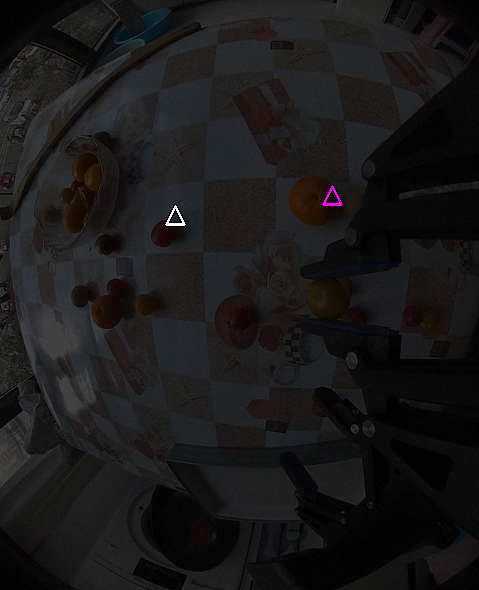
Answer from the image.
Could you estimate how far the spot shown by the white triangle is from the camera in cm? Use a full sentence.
The distance from the camera to the spot shown by the white triangle comes out to 19 cm.
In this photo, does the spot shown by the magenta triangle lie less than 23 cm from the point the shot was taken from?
yes
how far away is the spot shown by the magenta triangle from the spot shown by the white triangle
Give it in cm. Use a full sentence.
The straight-line distance between the spot shown by the white triangle and the spot shown by the magenta triangle is 14 cm.
